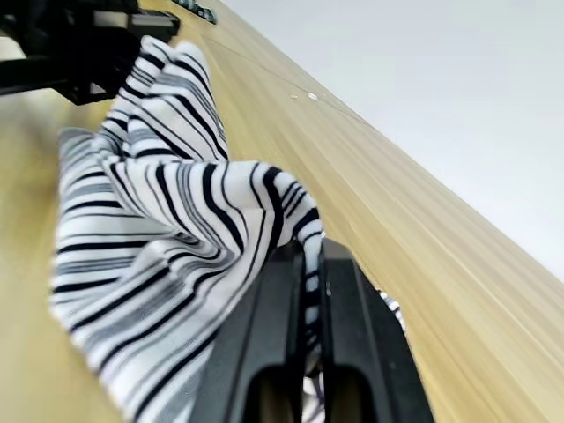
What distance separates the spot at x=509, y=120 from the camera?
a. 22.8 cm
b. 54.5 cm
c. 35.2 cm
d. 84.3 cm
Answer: b
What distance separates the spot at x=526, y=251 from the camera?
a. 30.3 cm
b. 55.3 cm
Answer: b
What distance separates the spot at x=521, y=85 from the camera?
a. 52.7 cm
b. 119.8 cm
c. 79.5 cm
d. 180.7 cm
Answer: a
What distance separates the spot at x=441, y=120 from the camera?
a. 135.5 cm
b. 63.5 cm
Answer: b
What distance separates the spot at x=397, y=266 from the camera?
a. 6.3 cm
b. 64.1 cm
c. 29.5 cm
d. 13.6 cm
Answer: c
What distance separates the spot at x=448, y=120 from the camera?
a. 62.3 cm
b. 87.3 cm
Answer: a
